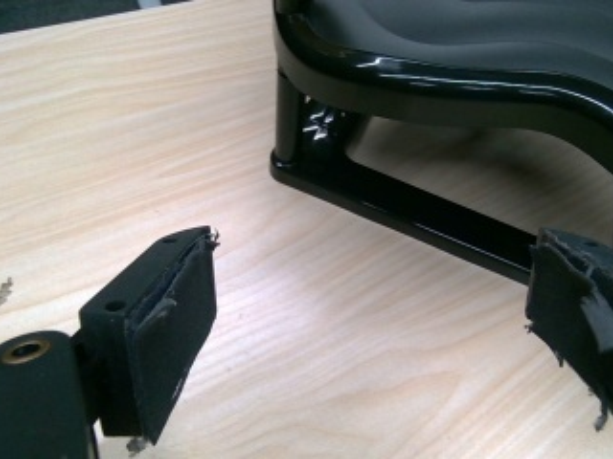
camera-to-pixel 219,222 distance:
25.0 centimetres
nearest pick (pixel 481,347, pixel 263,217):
pixel 481,347
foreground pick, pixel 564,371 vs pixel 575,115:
pixel 575,115
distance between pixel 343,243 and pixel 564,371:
13.8 centimetres
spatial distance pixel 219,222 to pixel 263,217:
2.6 centimetres
